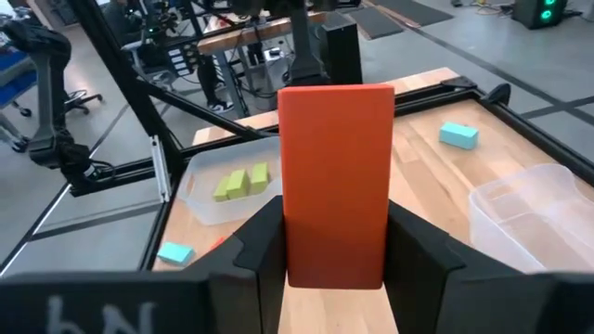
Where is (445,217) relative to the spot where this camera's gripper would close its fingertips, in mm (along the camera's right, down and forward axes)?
(220, 65, 349)

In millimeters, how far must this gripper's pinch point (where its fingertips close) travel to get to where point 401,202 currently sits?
428

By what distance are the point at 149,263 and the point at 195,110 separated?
1.048 feet

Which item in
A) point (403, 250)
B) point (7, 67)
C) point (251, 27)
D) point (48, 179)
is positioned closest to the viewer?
point (403, 250)

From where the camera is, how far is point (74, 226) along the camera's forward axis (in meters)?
2.035

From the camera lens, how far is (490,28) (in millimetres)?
3120

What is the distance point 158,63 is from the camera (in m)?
2.039

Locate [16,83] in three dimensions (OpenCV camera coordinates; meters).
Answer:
(-3.027, -0.869, 3.189)

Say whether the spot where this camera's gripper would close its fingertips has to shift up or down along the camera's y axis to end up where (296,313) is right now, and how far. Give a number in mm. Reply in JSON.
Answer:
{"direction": "down", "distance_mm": 180}

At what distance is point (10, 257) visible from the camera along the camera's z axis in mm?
1925

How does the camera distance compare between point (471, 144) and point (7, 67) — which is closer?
point (471, 144)

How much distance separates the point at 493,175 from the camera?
0.502 m

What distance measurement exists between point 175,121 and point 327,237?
2915mm

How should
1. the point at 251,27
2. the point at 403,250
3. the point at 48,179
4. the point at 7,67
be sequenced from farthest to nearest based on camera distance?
the point at 7,67
the point at 48,179
the point at 251,27
the point at 403,250

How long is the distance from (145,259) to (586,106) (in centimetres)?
254.0

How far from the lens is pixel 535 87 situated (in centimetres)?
212.6

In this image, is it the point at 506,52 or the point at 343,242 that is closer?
the point at 343,242

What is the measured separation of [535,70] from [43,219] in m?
3.912

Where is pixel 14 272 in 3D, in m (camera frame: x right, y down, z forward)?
(-1.736, 0.673, 1.818)

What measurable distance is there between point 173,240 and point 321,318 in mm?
318

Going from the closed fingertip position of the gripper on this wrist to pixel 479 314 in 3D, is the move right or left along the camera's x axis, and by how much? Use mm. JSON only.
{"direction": "right", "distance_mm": 19}

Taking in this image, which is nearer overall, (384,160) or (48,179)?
(384,160)

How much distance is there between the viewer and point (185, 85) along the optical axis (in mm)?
3108

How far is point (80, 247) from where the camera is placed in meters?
1.860

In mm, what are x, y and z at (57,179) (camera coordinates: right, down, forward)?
(-2101, 142, 2591)

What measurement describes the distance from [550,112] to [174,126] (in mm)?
2822

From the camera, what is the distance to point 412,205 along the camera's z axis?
0.492 metres
